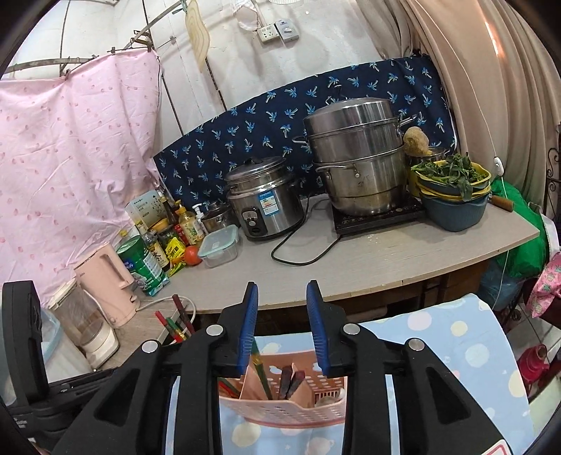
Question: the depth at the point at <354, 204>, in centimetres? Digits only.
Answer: 58.2

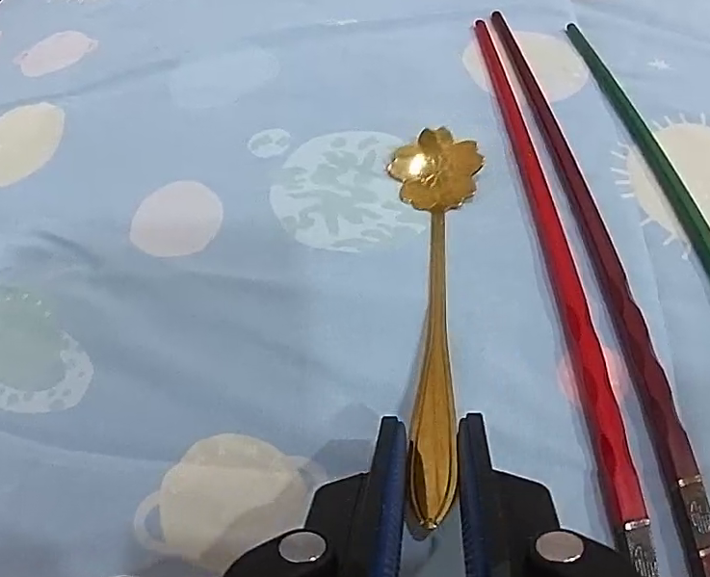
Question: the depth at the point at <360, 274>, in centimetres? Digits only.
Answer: 16.0

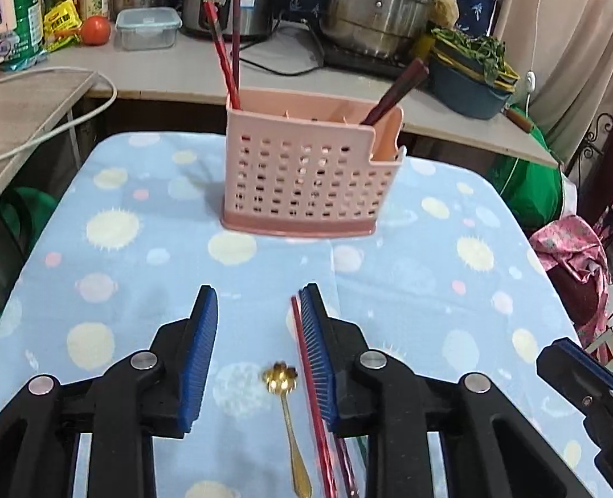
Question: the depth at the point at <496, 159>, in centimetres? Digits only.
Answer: 87.5

